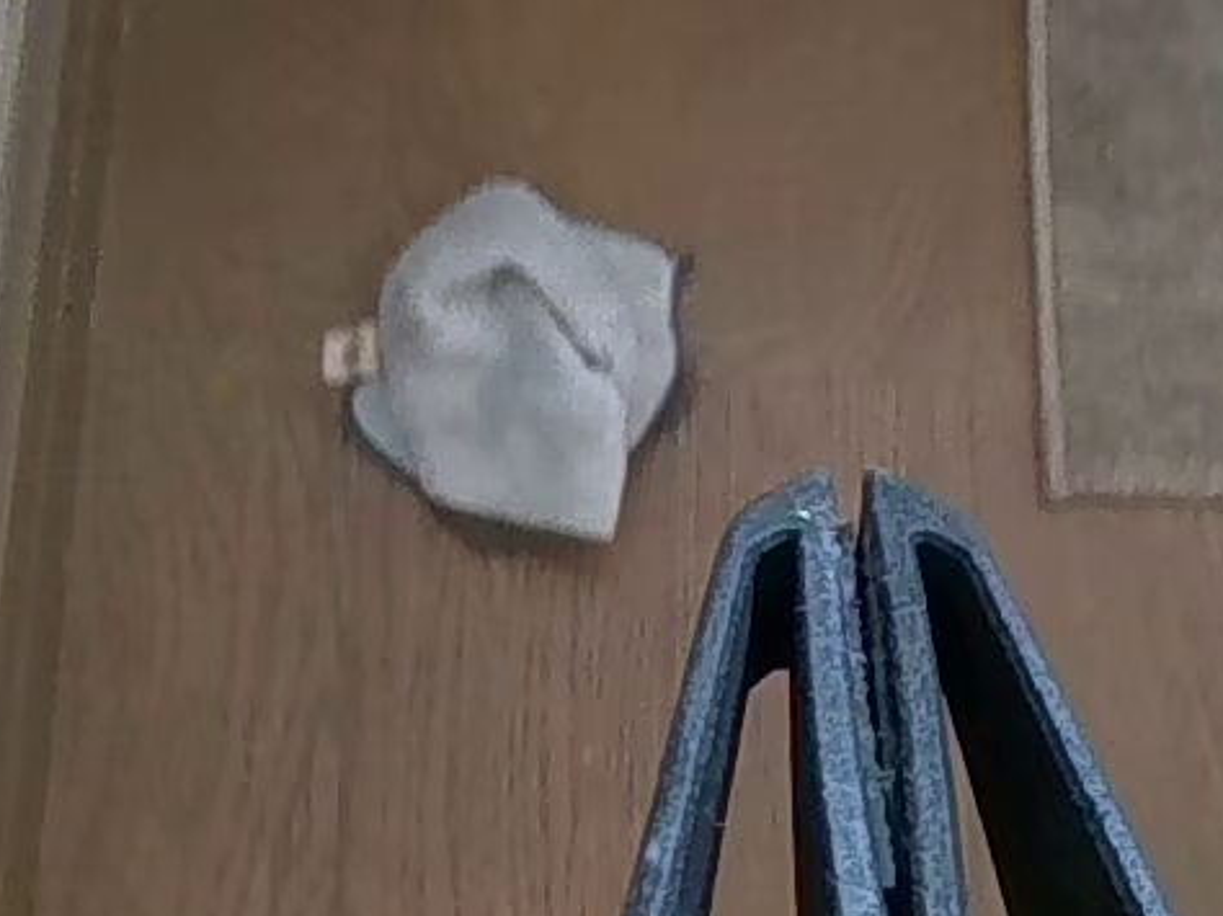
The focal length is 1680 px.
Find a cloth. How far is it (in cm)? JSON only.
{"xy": [519, 349], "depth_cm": 64.7}
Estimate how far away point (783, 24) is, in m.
0.735
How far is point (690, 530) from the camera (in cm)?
69.0
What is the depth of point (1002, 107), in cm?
72.7
